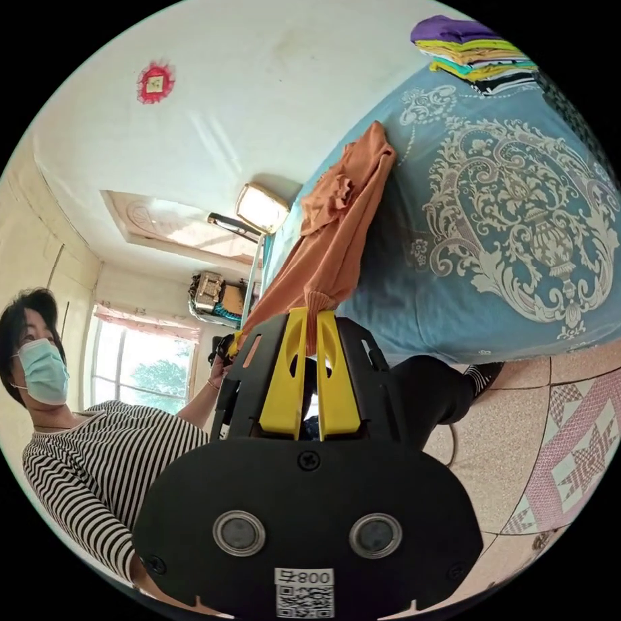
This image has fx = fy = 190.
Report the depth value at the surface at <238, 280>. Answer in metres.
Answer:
3.16 metres
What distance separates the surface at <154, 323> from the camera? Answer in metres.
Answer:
2.95 metres
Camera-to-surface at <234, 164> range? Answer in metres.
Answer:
1.07 metres
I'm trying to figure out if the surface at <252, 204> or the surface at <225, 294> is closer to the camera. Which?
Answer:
the surface at <252, 204>
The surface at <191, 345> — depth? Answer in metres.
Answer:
3.33 metres
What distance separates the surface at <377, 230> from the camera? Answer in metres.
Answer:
0.50 metres
